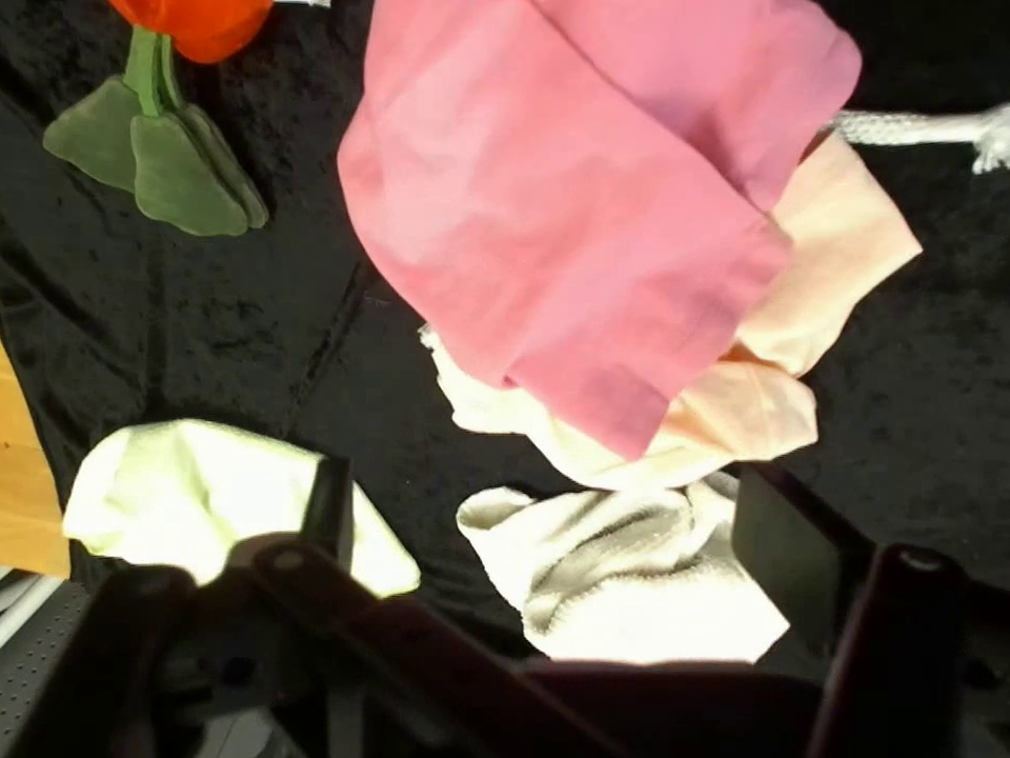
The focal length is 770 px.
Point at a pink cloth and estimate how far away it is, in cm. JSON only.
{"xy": [561, 233], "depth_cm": 31.0}
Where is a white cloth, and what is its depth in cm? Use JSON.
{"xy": [192, 485], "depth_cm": 51.0}
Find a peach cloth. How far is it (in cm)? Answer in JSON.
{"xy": [743, 412], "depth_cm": 36.2}
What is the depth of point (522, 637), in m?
0.58
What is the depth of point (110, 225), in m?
0.47
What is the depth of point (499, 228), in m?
0.32
